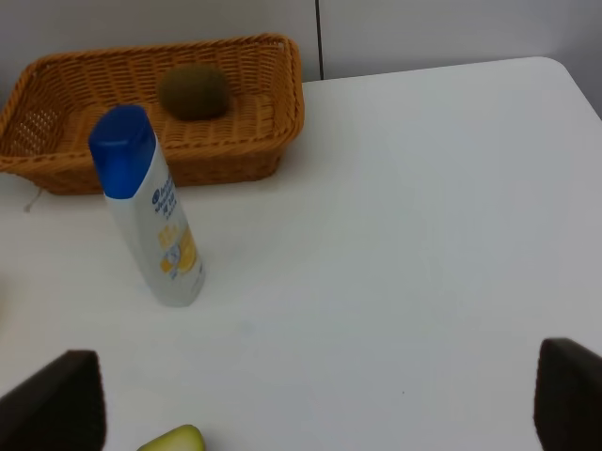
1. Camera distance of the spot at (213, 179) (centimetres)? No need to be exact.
It's about 57 centimetres away.
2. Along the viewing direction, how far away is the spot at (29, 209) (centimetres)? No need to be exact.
It's 58 centimetres away.
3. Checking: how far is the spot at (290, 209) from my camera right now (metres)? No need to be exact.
0.55 metres from the camera.
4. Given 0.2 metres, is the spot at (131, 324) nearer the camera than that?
no
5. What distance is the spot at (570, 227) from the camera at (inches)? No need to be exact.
Somewhere near 20 inches.
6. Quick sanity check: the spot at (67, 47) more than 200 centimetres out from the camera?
no
